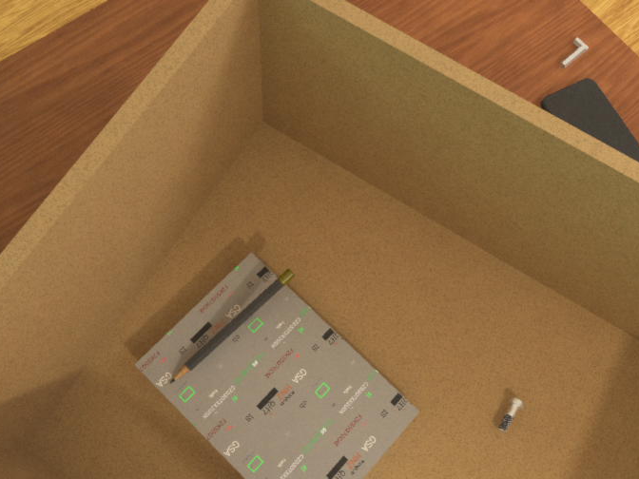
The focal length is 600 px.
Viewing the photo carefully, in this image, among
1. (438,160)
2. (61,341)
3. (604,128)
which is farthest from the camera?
(604,128)

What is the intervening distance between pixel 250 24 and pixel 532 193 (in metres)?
0.253

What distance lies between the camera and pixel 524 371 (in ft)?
1.862

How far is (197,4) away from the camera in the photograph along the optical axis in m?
0.666

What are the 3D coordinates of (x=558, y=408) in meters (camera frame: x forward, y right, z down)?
(0.560, 0.222, 0.157)

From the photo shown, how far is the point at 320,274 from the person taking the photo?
0.582 meters

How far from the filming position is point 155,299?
0.564 meters

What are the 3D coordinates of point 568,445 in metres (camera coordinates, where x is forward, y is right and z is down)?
(0.550, 0.227, 0.188)

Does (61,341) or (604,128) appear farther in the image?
(604,128)

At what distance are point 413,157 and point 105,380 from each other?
0.336 m

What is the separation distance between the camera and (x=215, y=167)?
0.567 metres

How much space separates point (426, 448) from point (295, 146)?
31.7 centimetres

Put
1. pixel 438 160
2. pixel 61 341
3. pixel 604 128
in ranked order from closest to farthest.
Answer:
1. pixel 61 341
2. pixel 438 160
3. pixel 604 128

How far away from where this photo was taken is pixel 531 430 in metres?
0.552

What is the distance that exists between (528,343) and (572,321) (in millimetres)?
52

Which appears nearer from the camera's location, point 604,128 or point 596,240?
point 596,240

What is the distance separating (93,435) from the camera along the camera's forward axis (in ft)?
1.722

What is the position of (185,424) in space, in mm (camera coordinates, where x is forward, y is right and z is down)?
(533, -118, 163)

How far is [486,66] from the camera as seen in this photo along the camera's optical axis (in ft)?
2.195

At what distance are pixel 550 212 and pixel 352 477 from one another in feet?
0.895

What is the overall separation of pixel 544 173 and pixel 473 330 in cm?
19.3

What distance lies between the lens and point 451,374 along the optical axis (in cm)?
56.2
